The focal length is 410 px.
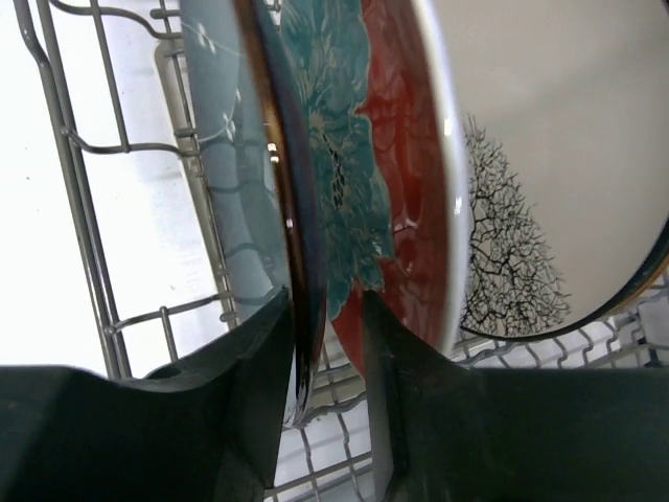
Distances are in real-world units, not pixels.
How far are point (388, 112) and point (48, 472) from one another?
0.15m

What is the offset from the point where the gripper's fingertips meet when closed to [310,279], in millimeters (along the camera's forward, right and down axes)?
(-28, -4, -10)

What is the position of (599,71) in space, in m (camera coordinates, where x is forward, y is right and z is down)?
(0.162, 0.102, -0.070)

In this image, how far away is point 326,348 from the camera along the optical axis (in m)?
0.30

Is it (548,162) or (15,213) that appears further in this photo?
(15,213)

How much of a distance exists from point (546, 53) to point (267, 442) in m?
0.19

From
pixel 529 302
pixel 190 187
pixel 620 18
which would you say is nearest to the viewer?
pixel 620 18

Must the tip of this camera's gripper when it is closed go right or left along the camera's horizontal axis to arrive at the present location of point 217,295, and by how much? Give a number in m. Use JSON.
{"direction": "left", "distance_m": 0.087}

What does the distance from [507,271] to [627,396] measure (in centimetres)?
20.7

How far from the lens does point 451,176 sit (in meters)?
0.10

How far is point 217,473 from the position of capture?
0.214 ft

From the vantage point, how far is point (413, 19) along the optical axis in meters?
0.10

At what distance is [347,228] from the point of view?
244mm

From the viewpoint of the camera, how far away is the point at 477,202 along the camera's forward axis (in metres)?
0.24

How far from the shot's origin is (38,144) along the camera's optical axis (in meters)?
0.30

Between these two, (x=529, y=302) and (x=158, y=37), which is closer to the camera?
(x=529, y=302)

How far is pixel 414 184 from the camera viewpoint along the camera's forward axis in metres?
0.15

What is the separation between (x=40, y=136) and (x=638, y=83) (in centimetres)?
37.1

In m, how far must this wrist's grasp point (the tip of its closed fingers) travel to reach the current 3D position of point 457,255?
0.06

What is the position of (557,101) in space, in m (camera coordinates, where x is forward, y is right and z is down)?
(0.183, 0.097, -0.066)

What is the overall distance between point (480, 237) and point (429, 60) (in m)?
0.16

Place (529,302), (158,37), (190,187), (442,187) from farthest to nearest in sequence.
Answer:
(190,187) > (158,37) > (529,302) > (442,187)

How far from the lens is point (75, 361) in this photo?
0.991 ft

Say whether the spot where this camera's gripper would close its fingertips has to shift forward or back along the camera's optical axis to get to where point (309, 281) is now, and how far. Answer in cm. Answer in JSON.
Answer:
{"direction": "back", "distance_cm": 2.9}

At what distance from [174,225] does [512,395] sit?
33.2cm

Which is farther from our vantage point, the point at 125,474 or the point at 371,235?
the point at 371,235

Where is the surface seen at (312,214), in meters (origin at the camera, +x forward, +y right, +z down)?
(0.120, -0.009, -0.010)
